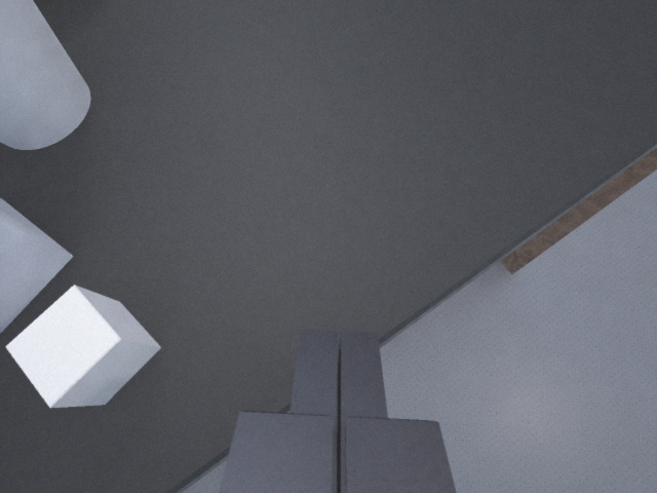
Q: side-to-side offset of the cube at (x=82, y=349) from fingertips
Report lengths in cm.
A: 8.5 to the left
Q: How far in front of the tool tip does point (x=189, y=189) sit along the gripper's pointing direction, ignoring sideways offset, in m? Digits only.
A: 0.082
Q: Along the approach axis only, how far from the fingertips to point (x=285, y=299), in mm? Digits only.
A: 39
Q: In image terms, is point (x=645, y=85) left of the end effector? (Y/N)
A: N
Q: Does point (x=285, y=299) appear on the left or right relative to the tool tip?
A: left
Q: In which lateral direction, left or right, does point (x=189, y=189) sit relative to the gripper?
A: left
